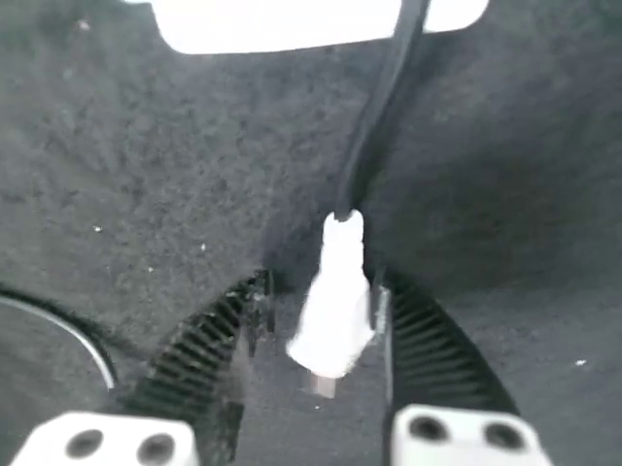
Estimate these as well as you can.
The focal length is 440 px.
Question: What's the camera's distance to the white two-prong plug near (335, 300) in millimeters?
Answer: The camera is 112 mm from the white two-prong plug near (335, 300).

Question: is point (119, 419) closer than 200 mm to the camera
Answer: Yes.

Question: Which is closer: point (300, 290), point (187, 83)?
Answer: Point (187, 83) sits closer.

